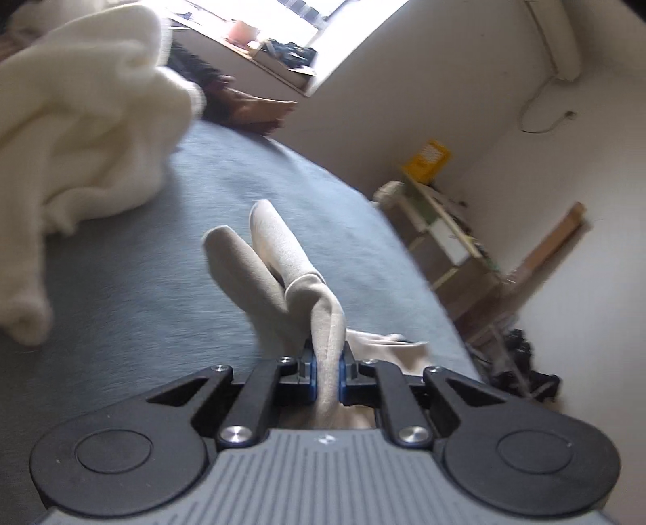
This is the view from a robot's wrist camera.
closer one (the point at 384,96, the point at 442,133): the point at 384,96
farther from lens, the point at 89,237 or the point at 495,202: the point at 495,202
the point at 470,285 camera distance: 1.58 meters
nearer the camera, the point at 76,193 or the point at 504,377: the point at 76,193
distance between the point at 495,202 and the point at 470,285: 0.62 meters
